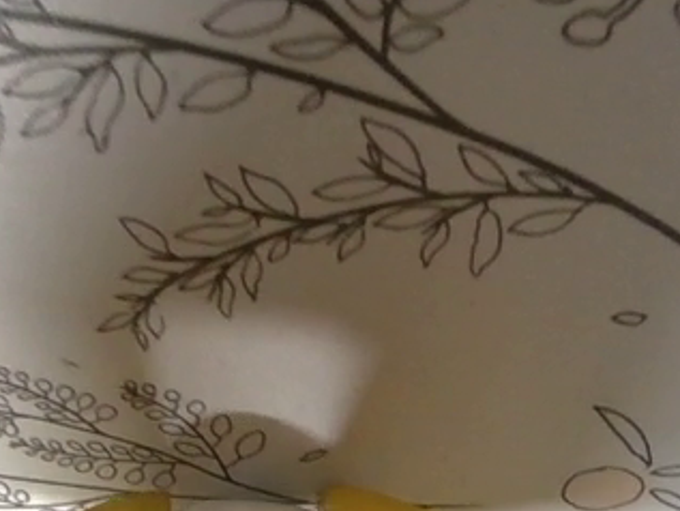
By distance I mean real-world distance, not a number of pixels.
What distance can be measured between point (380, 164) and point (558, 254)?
18 mm

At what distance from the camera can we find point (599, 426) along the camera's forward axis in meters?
0.088

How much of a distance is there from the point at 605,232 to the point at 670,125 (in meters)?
0.011

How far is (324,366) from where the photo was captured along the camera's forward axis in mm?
81

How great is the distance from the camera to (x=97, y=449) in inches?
3.45

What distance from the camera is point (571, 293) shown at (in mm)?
76

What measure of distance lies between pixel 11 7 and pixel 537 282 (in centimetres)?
4.9

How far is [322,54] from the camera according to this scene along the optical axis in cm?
6.0

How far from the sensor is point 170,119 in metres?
0.063

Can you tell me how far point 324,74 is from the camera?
0.061 meters

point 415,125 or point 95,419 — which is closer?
point 415,125

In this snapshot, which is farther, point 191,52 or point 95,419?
point 95,419

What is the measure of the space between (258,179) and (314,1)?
0.016 m

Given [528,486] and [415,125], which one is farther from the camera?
[528,486]

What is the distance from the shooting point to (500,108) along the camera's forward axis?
0.210 feet

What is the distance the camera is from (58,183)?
0.066m

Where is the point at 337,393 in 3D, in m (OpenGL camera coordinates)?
(0.000, -0.013, -0.084)

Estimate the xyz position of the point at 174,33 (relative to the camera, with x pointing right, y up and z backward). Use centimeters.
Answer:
(-1.2, 1.6, -5.8)

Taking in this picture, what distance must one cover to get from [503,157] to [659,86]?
1.2cm

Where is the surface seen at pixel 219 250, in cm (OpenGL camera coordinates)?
(-1.0, 0.0, -7.1)
